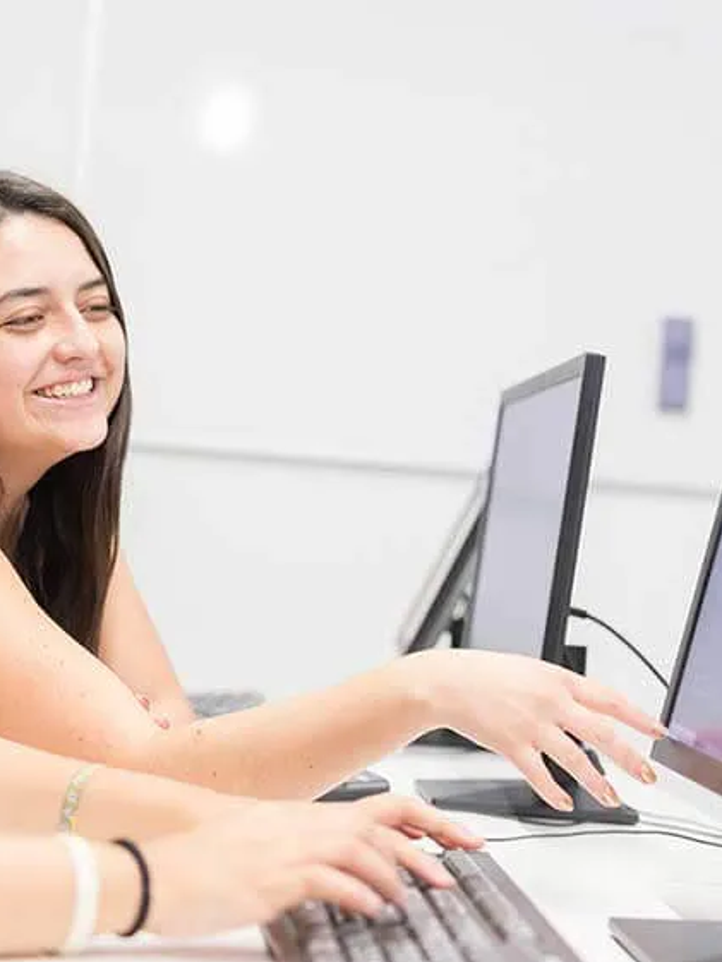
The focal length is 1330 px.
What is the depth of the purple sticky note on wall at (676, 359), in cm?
266.0
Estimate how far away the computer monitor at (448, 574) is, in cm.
197.8
